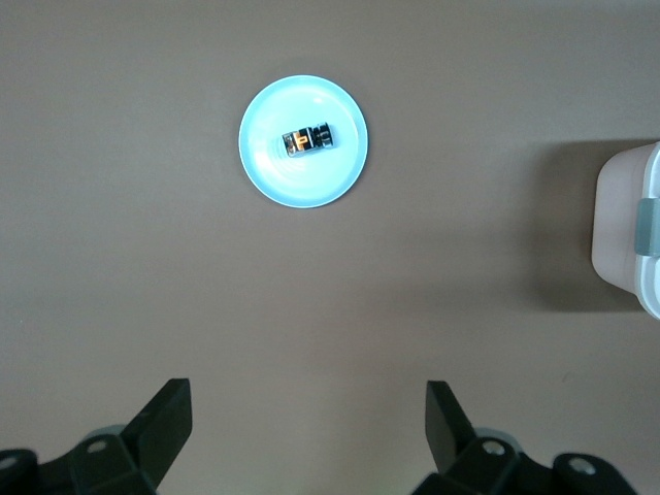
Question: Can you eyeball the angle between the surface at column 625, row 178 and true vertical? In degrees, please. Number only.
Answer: 9

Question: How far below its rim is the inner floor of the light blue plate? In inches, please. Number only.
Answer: 0.4

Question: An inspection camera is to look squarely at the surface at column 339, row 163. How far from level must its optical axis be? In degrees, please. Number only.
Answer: 85

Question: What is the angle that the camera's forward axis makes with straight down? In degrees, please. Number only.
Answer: 8

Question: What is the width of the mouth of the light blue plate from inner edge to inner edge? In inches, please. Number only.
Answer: 6.7

